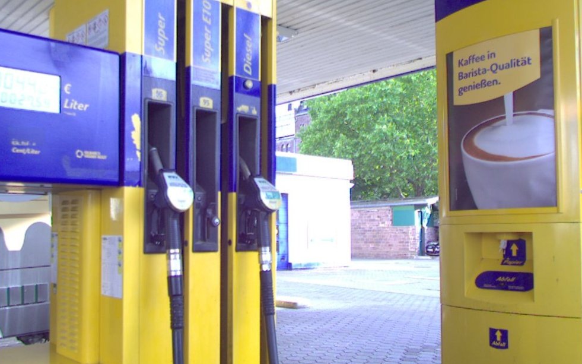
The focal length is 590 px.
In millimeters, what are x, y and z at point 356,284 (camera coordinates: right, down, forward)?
(1928, 2914, 17600)

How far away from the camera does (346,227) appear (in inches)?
1017

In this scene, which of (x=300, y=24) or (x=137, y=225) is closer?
(x=300, y=24)

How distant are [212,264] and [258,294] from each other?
116cm

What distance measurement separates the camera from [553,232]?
3.43 meters

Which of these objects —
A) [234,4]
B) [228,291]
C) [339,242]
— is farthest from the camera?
[339,242]

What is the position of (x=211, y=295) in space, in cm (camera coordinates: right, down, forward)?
(-141, 193, 1026)

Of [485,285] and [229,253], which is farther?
[485,285]

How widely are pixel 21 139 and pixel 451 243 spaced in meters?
3.14

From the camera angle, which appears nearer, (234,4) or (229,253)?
(234,4)

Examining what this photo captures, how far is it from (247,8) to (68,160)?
679 millimetres

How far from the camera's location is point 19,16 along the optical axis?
126 centimetres

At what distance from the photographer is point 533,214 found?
3.50 meters

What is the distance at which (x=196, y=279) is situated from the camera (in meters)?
10.5

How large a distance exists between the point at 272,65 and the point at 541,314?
35.7ft

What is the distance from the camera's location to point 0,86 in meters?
1.44

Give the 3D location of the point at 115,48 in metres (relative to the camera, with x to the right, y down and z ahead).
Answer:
(-0.41, -0.30, 1.37)

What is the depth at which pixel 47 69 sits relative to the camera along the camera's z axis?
1347mm

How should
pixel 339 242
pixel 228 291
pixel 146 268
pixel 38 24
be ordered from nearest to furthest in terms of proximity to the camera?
1. pixel 38 24
2. pixel 228 291
3. pixel 146 268
4. pixel 339 242

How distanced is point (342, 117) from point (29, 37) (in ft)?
129

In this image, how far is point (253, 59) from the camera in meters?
2.04

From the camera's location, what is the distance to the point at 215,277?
33.6ft

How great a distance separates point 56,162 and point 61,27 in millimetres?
338
